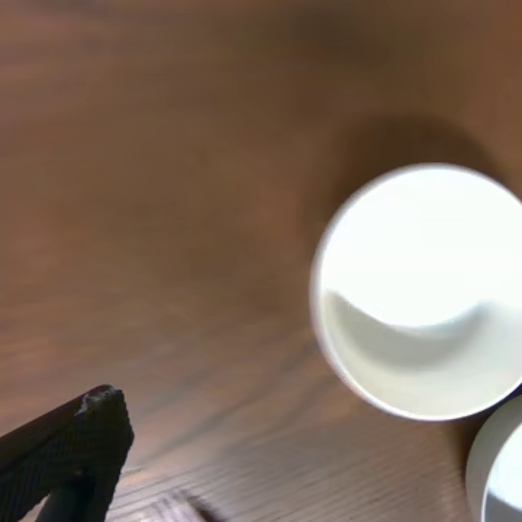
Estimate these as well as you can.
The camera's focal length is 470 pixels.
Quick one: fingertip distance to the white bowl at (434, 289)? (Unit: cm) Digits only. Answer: 17.8
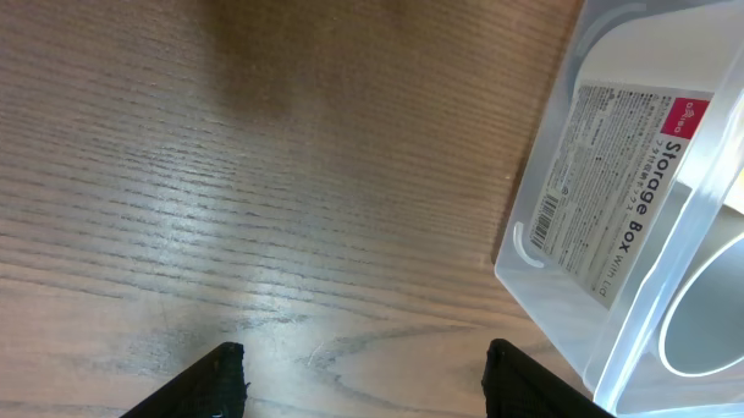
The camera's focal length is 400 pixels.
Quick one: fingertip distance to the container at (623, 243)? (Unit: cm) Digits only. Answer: 11.5
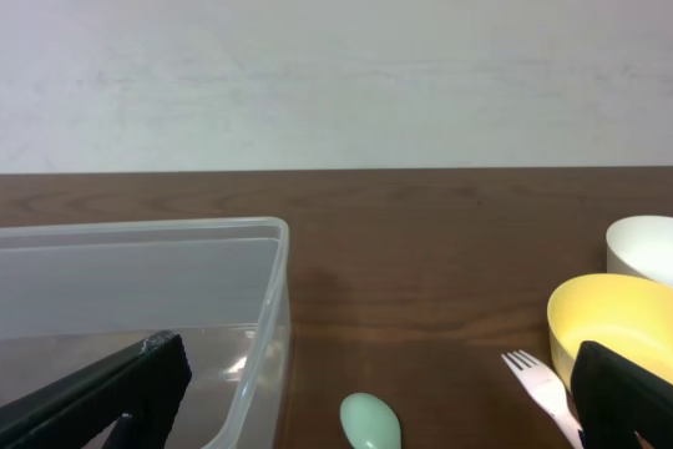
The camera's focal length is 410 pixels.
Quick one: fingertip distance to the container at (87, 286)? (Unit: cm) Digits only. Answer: 32.0
